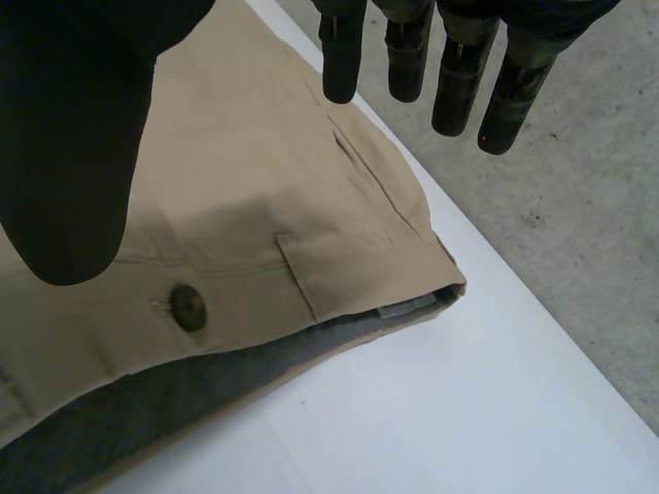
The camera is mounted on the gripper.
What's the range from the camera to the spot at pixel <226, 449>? 15.8 centimeters
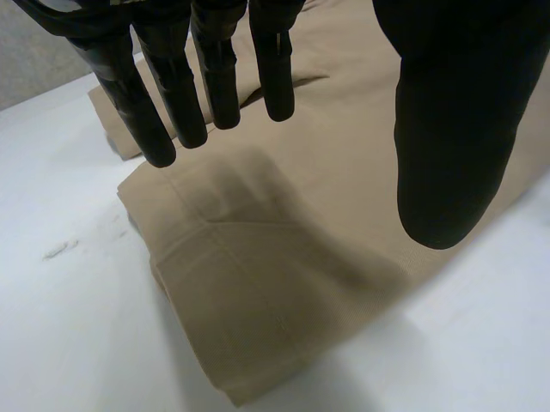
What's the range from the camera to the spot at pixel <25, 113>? 58.8 centimeters
